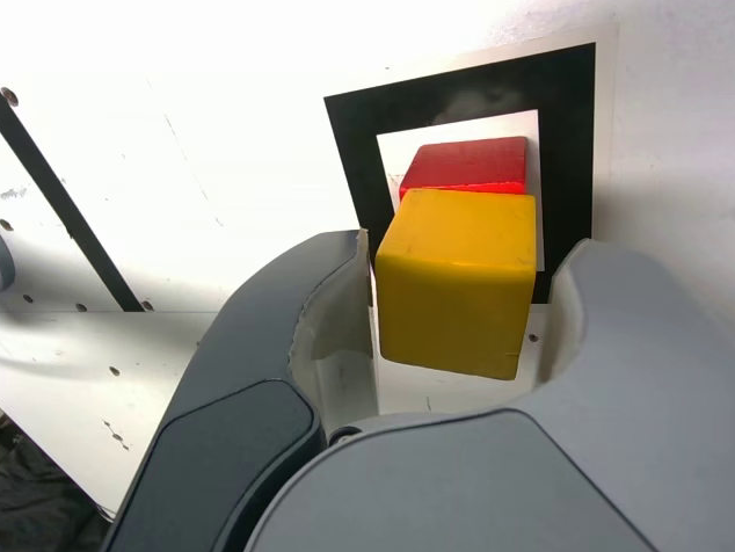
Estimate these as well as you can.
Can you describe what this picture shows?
My grey gripper has a yellow block between its fingers, with a red block behind it inside a black square outline on a scuffed white surface.
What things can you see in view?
Yellow block, red block, black square outline, black strip, white surface, gripper fingers
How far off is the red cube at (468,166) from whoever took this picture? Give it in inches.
6.1 in
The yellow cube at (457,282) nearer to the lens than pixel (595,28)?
yes
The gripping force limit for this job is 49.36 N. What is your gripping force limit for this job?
49.36 N
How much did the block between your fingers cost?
I can't tell its price from a photo.
